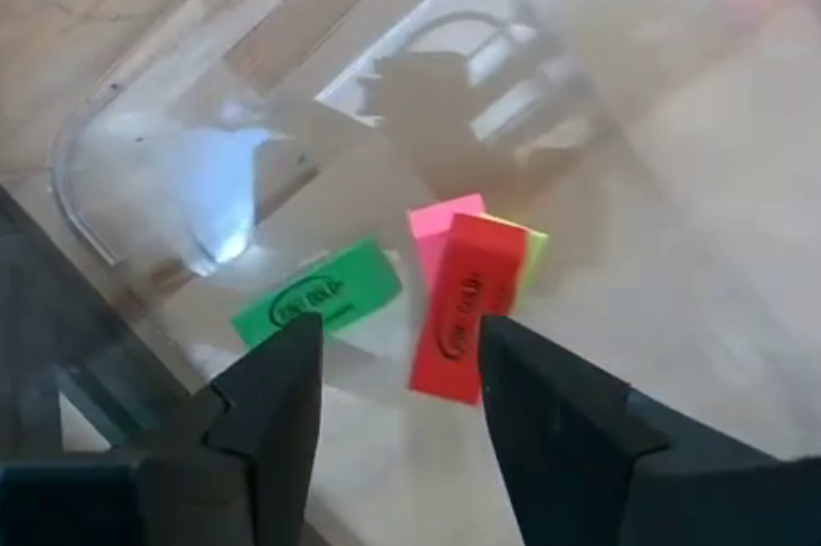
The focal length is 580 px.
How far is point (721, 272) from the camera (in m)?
0.17
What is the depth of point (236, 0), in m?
0.17
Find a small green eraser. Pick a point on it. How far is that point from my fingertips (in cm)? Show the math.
Where the fingertips would meet: pixel (411, 343), depth ≈ 11.0 cm
Small green eraser: pixel (350, 282), depth ≈ 17.4 cm
Ahead = object depth − fingertip depth = 17.4 − 11.0 = 6.4 cm
Right of the fingertips ≈ -1.2 cm
Down from the fingertips ≈ -0.7 cm
Straight-line distance = √(ahead² + right² + down²) = √(6.4² + (-1.2)² + (-0.7)²) = 6.5 cm
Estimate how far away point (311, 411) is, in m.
0.09
